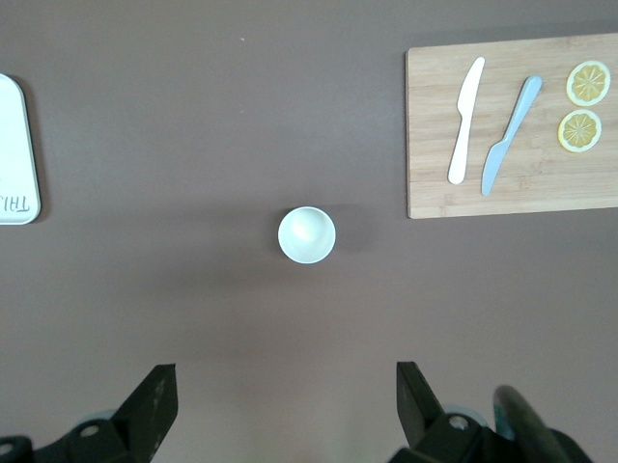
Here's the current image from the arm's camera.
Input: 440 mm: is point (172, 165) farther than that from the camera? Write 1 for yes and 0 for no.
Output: 1
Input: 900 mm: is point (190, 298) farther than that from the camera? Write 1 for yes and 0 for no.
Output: 0
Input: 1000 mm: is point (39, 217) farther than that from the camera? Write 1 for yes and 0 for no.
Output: 0
